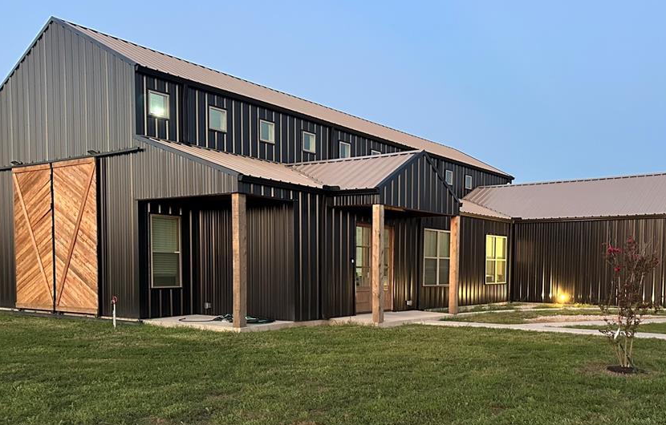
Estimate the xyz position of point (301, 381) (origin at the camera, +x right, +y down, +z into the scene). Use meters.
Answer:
(-0.38, 2.01, 7.02)

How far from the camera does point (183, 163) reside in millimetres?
12043

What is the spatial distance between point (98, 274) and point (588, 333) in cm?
1058

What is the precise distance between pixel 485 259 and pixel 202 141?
1061 cm

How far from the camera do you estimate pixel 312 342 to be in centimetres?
1004

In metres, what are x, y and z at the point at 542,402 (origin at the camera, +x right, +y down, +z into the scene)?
(2.13, 1.94, 5.96)

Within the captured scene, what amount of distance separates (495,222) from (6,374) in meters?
16.3

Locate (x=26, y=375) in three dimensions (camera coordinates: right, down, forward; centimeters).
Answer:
(-378, 202, 734)

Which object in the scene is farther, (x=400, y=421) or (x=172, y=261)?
(x=172, y=261)

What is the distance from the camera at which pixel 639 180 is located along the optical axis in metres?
20.6

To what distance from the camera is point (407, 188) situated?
13.3m

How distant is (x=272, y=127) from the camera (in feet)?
51.0

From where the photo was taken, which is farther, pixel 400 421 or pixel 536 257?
pixel 536 257

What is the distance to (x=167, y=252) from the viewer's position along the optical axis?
13756mm

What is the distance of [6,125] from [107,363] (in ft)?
34.1

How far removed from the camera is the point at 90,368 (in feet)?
25.5

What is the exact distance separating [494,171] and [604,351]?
1822 centimetres

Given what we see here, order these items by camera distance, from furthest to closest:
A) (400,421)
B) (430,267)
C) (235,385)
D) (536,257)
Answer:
1. (536,257)
2. (430,267)
3. (235,385)
4. (400,421)

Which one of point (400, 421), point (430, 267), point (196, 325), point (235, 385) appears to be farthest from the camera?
point (430, 267)

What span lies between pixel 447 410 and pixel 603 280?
15457mm

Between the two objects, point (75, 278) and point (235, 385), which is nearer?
point (235, 385)

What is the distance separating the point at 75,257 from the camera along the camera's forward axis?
46.1 feet

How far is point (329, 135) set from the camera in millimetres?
17180
